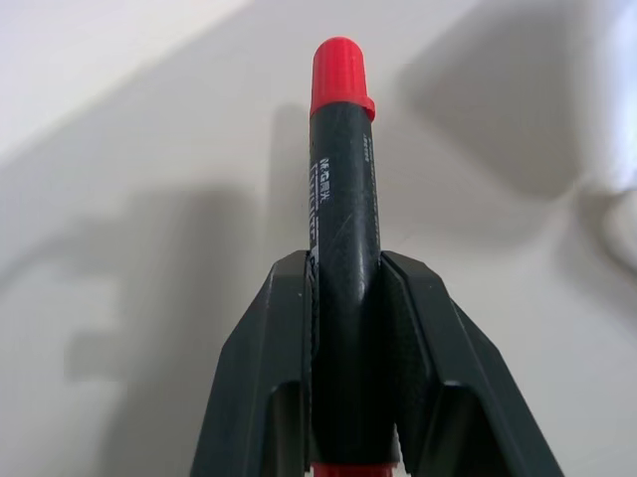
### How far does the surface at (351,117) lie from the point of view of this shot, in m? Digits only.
0.108

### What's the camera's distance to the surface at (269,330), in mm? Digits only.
64

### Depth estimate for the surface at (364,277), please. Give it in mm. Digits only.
85

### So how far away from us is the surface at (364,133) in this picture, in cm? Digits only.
10.7

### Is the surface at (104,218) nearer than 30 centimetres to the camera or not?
Yes.

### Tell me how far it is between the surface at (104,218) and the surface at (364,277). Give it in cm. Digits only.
12.2

